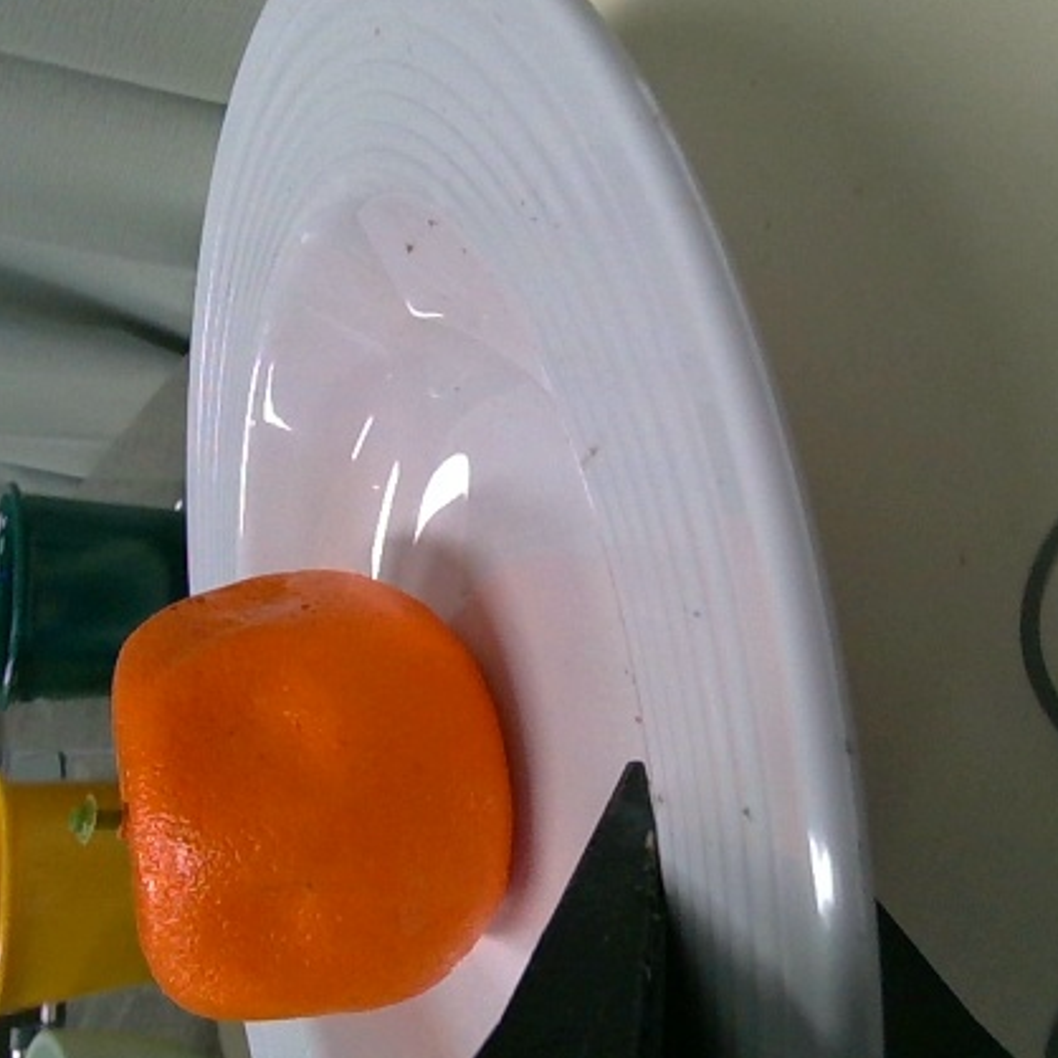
Any idea how wide the orange is, in cm? Answer in JSON. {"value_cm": 5.4}
dist the plate located at (479, 385) to the orange located at (312, 758), in cm? Answer in JSON. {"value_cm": 6.1}
